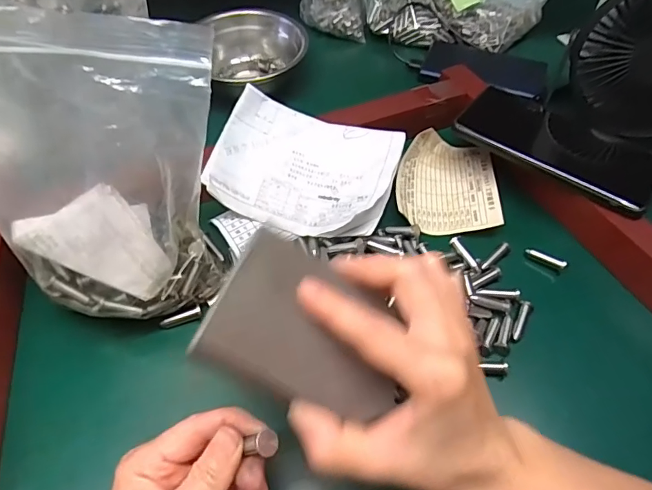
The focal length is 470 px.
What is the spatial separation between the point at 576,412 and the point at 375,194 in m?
0.252

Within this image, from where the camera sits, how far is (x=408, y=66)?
1.743 ft

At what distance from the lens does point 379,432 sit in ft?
0.681

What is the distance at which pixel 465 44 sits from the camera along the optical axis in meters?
0.533

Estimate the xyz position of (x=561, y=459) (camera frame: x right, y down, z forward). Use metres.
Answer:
(0.114, 0.104, 0.226)

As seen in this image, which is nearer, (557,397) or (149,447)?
(149,447)

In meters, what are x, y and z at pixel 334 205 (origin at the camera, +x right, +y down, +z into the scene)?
(0.007, -0.032, 0.377)

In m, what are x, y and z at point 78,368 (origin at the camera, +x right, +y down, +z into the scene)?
(-0.170, 0.085, 0.319)

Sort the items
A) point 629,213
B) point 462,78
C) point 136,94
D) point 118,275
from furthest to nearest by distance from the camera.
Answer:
1. point 462,78
2. point 629,213
3. point 118,275
4. point 136,94

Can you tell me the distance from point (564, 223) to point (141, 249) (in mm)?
327

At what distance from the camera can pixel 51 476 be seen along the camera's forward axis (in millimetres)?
277

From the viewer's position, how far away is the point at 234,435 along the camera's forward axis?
21.6 centimetres

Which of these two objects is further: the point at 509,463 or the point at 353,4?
the point at 353,4

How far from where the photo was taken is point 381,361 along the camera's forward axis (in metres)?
0.204

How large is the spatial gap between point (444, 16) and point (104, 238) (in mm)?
452

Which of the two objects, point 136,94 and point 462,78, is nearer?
point 136,94

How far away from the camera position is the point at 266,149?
0.388m

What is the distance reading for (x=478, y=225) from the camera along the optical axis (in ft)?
1.245

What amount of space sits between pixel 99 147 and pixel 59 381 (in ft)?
0.567

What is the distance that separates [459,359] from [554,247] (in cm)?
22.8

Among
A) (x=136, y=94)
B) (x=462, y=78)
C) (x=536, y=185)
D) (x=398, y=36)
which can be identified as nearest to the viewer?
(x=136, y=94)

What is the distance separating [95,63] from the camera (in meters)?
0.210

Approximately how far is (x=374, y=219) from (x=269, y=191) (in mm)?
88
